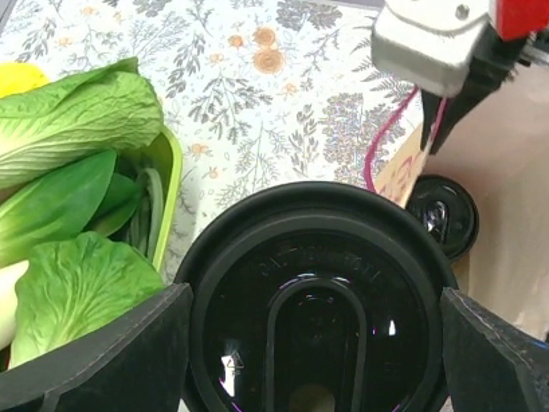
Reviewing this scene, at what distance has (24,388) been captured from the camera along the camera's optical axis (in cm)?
7.9

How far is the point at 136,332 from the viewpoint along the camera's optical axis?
0.108 m

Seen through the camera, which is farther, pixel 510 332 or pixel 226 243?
pixel 226 243

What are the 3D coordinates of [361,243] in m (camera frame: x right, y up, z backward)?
(0.024, -0.010, -0.143)

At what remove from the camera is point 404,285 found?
0.142 meters

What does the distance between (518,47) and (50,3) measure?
0.719 m

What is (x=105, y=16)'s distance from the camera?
0.748 metres

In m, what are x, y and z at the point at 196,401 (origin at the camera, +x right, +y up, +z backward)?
(-0.022, -0.055, -0.147)

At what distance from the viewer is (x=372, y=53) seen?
220mm

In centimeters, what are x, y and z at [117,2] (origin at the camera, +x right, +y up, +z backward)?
(-21.4, 27.9, -75.8)

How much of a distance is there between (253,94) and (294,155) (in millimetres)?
103

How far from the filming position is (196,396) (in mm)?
147

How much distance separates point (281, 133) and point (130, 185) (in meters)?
0.207

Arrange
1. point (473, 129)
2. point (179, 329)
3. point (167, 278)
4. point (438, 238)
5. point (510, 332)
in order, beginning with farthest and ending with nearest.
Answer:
point (167, 278) → point (438, 238) → point (473, 129) → point (179, 329) → point (510, 332)

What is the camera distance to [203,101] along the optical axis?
0.681 meters

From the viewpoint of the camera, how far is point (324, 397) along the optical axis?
0.478 ft

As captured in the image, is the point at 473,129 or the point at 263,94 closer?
the point at 473,129

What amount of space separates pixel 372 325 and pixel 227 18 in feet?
2.188

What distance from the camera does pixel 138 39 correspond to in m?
0.728

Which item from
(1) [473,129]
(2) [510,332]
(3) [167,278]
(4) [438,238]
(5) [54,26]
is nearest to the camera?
(2) [510,332]

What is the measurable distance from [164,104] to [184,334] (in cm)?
57.4

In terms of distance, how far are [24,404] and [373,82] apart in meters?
0.660

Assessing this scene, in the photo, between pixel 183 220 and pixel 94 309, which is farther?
pixel 183 220
